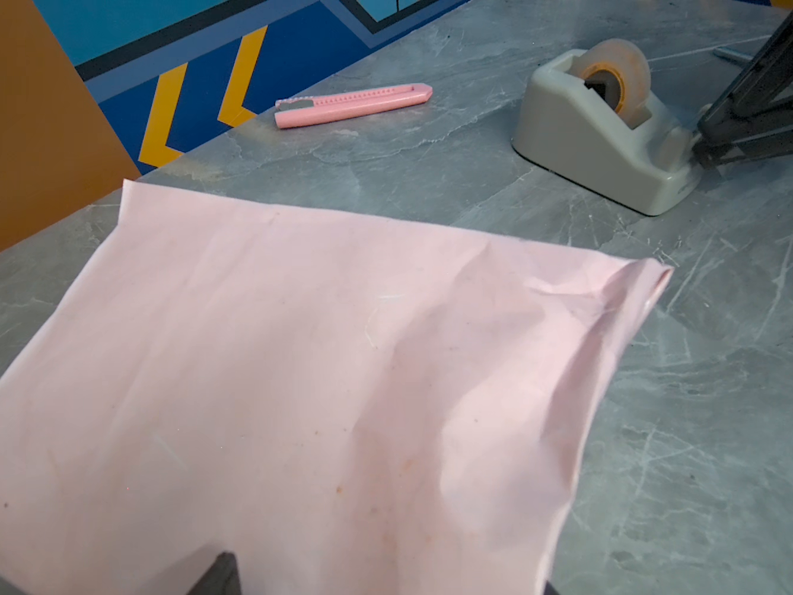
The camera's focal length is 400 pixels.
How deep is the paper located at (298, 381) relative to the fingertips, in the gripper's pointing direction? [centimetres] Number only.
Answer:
4.5
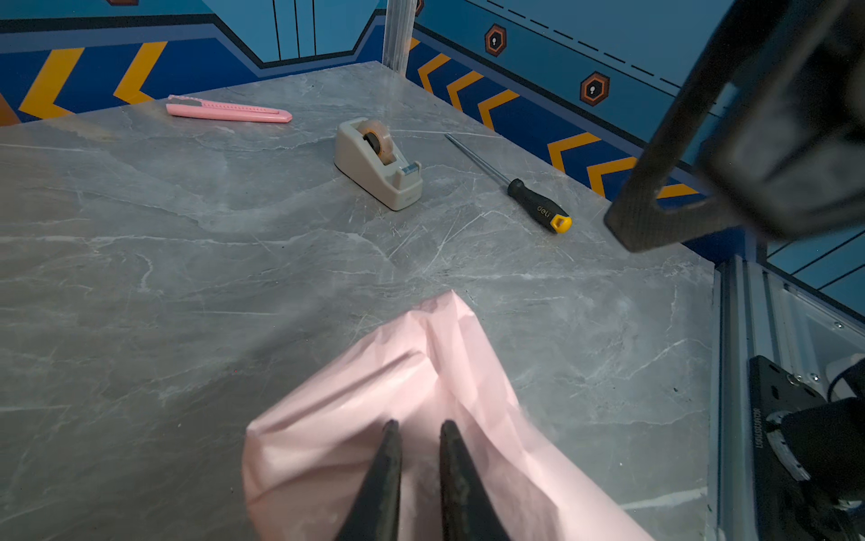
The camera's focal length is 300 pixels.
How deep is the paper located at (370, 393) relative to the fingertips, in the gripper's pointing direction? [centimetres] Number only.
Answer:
0.9
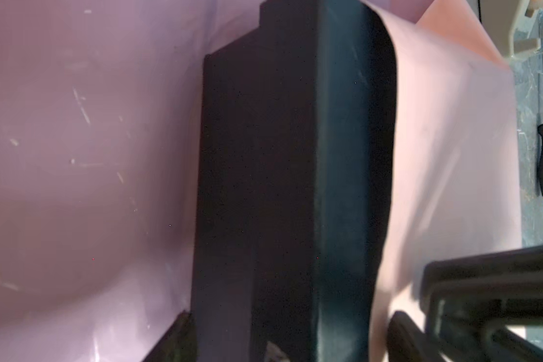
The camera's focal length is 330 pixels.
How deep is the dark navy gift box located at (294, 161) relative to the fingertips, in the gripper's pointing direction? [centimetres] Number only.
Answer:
1.2
